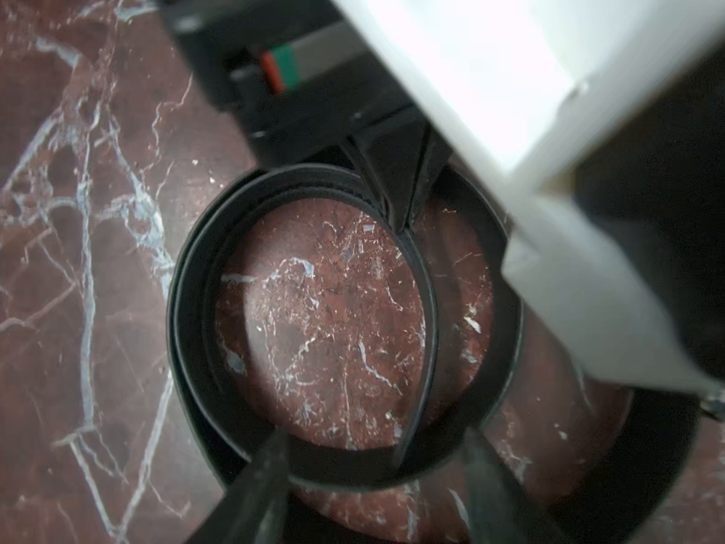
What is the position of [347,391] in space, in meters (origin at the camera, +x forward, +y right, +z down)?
(0.176, -0.008, 0.063)

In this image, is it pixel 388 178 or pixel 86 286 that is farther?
pixel 86 286

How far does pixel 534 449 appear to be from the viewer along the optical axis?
0.172 metres

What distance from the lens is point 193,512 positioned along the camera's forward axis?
16.9 centimetres

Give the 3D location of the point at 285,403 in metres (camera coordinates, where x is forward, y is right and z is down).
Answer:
(0.175, -0.043, 0.069)

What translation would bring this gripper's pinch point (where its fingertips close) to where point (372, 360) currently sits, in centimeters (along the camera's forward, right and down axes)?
(8.2, 0.1, -0.2)

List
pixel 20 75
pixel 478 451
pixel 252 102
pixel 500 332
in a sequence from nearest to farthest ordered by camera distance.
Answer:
pixel 252 102, pixel 478 451, pixel 500 332, pixel 20 75

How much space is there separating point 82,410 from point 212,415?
0.092m

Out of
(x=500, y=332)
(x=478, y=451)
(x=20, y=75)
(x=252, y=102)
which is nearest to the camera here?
(x=252, y=102)

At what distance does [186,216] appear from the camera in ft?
0.613

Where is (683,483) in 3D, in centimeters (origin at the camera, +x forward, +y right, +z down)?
(17.0, 18.6, 11.3)

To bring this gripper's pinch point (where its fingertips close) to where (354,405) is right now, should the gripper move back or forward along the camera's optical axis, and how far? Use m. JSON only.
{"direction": "forward", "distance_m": 0.079}

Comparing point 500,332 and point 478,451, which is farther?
point 500,332

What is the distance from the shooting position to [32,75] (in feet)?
0.643

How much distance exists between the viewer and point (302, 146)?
71 mm

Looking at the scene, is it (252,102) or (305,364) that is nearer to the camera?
(252,102)

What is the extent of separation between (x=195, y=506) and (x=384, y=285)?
0.151 meters

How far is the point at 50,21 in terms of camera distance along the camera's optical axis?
0.657ft

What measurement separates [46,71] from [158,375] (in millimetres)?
190

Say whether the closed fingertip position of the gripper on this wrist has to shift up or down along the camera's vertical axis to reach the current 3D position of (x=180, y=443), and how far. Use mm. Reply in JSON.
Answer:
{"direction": "down", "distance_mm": 38}

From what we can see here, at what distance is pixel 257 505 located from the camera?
7.2 cm

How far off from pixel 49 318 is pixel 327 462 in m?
0.174

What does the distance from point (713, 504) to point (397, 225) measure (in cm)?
23.8

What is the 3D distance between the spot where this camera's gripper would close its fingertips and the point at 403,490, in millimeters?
100

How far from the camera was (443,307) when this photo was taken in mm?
181

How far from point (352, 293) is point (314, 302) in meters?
0.023

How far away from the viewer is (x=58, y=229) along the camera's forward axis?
18.6 centimetres
